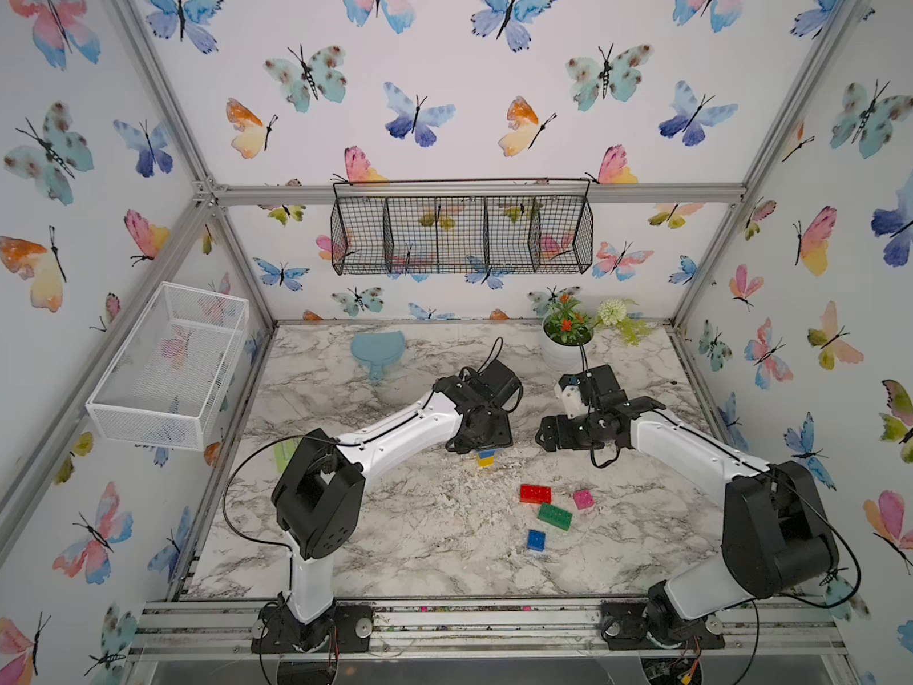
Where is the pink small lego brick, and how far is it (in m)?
(584, 499), 0.886 m
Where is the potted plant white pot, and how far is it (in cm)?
(567, 331), 101.6 cm
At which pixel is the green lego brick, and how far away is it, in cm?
(559, 518), 86.4 cm
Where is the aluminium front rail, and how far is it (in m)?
(816, 628), 0.763 m
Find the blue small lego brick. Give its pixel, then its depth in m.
(536, 540), 0.837 m
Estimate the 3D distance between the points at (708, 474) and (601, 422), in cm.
18.5
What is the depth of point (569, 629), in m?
0.762
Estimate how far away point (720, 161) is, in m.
0.926
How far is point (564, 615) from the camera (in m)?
0.779
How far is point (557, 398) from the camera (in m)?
0.865
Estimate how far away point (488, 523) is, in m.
0.874
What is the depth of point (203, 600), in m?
0.793
